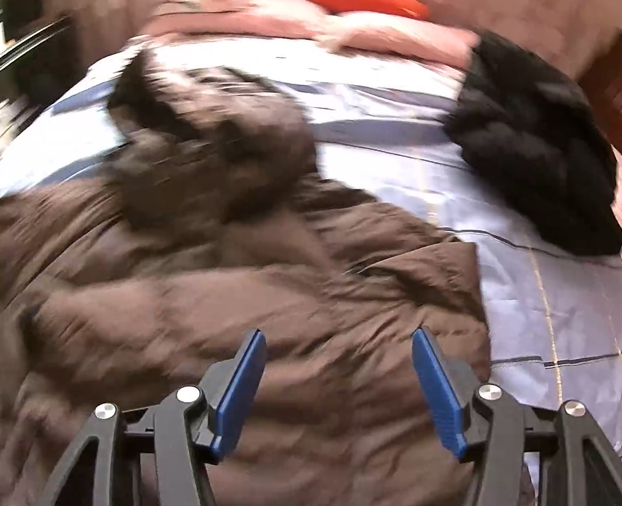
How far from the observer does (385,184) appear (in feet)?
1.341

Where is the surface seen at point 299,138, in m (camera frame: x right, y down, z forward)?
(-0.013, -0.117, 0.302)

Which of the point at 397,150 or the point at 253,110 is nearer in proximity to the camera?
the point at 253,110

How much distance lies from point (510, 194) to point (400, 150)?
197 millimetres

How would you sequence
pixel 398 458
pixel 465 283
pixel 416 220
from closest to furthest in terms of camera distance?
pixel 398 458 < pixel 465 283 < pixel 416 220

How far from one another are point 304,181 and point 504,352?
0.878ft

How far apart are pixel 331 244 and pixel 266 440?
17.7cm

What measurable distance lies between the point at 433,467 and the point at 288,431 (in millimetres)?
92

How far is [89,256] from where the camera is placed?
0.235 m

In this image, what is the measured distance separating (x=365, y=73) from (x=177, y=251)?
26.12 inches

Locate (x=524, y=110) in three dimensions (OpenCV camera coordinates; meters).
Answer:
(0.315, -0.220, 0.347)

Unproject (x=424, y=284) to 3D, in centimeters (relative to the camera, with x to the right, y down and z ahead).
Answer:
(8.9, 2.5, 23.0)

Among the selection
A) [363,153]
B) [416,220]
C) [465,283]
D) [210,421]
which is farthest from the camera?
[363,153]

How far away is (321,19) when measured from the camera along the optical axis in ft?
2.821

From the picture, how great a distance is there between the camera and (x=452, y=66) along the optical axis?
2.772ft

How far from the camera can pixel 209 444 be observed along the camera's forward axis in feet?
0.207

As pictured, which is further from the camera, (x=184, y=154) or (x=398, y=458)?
(x=184, y=154)

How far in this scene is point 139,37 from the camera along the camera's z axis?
0.821 metres

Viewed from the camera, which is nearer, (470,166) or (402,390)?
(402,390)

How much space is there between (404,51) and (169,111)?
84.7cm

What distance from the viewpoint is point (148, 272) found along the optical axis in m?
0.238

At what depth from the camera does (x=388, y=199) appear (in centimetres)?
38.8

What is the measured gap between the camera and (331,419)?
161 millimetres
